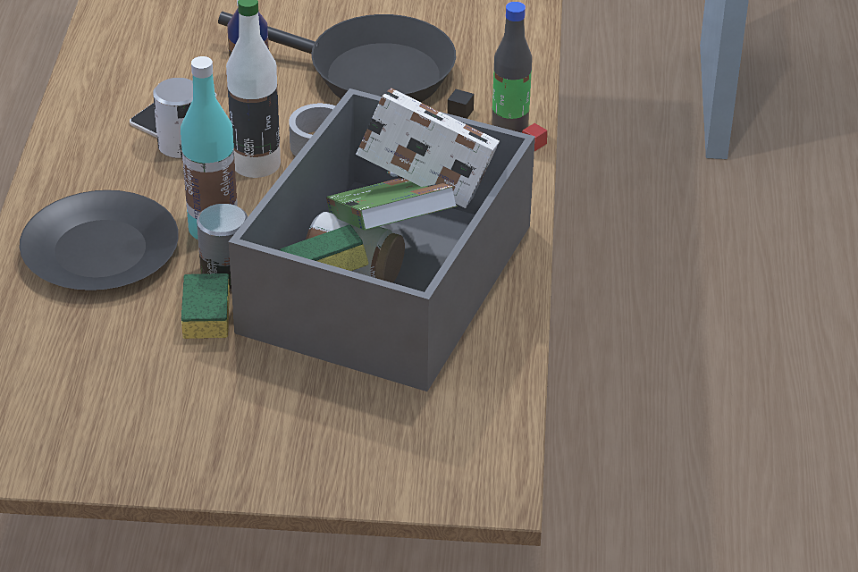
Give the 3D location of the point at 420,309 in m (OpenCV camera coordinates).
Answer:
(-0.011, 0.032, 2.768)

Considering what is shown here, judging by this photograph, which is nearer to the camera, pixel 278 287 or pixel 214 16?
pixel 278 287

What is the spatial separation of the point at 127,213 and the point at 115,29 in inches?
20.51

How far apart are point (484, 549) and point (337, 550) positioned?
0.264 m

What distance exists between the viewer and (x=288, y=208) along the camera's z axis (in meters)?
2.982

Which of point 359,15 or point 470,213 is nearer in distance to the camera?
point 470,213

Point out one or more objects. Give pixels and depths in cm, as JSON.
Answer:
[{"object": "cube", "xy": [460, 104], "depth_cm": 332.9}, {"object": "bottle", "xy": [206, 147], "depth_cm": 298.7}]

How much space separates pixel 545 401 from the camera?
2.849 meters

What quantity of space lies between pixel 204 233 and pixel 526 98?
2.020ft

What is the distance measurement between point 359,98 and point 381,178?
145 millimetres

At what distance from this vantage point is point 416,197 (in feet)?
9.446

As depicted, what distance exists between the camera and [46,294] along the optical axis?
3.007 meters

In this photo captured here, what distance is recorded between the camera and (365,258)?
2910 mm

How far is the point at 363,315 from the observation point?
9.249ft

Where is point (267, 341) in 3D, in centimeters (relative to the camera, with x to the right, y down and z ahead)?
(-22.9, 7.9, 292.9)

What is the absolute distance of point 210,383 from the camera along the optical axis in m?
2.867

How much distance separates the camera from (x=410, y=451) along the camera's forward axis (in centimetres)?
277.1

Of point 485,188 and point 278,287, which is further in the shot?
point 485,188
